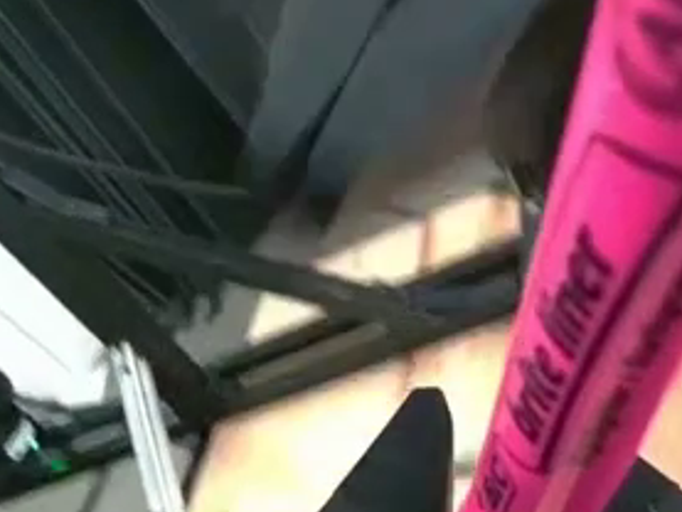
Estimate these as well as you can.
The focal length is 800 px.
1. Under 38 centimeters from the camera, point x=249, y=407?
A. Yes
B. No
B.
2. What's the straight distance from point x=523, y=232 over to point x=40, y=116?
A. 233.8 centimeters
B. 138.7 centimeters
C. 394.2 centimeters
A.
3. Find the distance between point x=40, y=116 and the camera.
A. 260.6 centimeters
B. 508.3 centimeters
A.
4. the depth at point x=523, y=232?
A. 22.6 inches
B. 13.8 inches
A.
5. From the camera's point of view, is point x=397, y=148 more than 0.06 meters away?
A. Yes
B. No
A.
